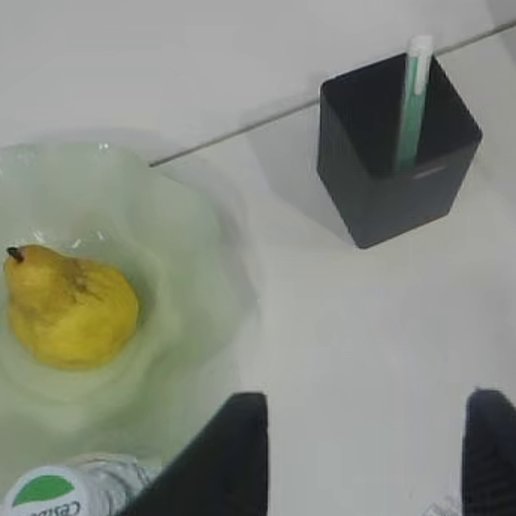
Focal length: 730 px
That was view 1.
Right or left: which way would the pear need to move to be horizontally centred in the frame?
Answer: Right
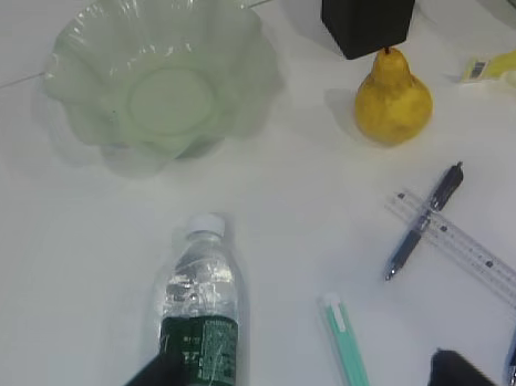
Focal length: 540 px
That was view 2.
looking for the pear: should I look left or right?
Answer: Right
